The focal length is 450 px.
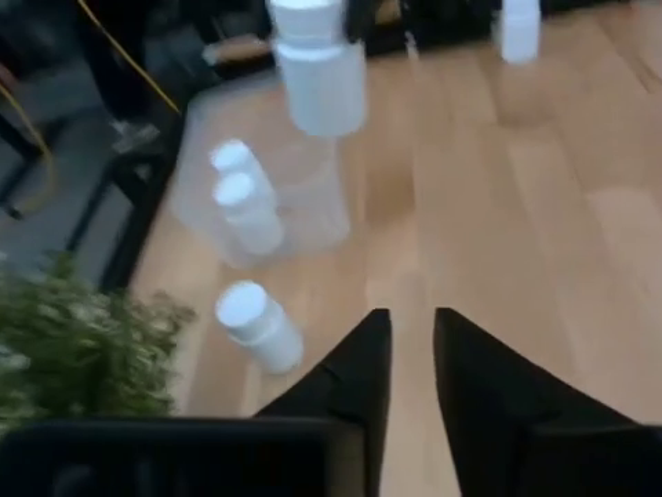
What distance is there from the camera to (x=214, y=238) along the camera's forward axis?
38.1cm

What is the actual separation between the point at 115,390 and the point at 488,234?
0.949ft

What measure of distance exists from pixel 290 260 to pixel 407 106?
236mm

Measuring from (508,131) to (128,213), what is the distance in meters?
0.421

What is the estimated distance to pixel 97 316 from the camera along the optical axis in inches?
7.08

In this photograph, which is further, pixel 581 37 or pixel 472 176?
pixel 581 37

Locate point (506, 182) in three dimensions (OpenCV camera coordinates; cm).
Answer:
(15.8, -5.9, 39.2)

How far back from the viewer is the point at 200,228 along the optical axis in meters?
0.371

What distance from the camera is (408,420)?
0.283 m

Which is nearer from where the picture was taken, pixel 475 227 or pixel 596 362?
pixel 596 362

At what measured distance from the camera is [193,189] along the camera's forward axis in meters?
0.406

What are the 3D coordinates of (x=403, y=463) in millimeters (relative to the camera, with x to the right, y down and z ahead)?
(44, 130, 267)

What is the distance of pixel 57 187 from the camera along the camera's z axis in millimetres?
2358

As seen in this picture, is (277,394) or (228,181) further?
(228,181)

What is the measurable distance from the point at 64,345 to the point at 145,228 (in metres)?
0.346

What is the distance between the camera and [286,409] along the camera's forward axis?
0.199 ft

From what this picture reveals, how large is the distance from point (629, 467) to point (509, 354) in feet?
0.142

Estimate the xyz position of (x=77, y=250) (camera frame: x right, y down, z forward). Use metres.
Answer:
(-1.067, 0.009, 1.941)

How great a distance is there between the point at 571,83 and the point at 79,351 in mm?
493

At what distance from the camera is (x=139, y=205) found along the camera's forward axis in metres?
0.513

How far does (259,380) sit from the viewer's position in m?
0.337

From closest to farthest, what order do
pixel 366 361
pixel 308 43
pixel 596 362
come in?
pixel 366 361, pixel 308 43, pixel 596 362

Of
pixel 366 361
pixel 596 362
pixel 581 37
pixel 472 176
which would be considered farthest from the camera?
pixel 581 37
